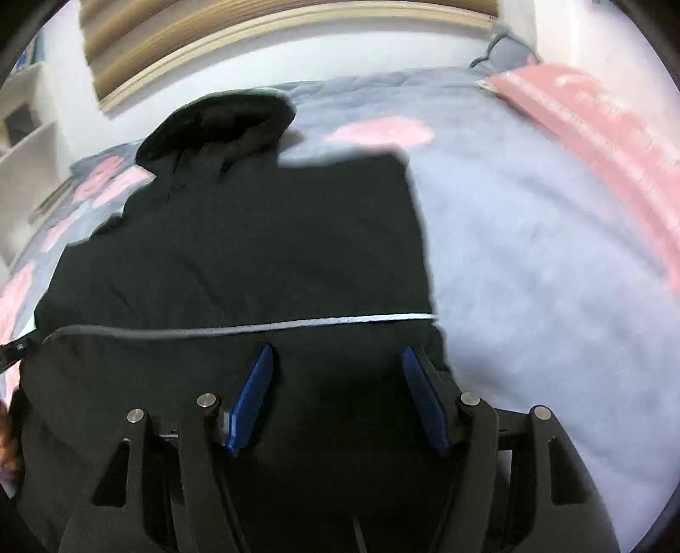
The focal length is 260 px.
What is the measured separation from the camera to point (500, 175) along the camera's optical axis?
0.777 feet

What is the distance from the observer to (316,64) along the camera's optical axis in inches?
22.82

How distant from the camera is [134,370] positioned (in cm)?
14.7

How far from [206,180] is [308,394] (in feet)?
0.839

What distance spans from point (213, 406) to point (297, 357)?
0.236 feet

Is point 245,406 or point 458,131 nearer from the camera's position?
point 245,406

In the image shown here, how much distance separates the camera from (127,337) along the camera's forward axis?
0.164 m

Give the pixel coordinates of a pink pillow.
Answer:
[595, 111]

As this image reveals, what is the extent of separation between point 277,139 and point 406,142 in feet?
0.549

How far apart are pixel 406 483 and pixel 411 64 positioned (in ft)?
3.023

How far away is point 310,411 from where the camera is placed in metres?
0.119

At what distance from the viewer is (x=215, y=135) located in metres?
0.336

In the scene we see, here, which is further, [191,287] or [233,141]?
[233,141]

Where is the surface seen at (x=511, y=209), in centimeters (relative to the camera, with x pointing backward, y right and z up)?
(-19.7, 15.9, 6.7)

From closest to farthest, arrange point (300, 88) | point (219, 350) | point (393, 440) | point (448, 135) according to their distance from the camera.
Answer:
1. point (393, 440)
2. point (219, 350)
3. point (448, 135)
4. point (300, 88)

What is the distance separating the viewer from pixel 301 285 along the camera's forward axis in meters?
0.171

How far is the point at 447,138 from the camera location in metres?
0.304
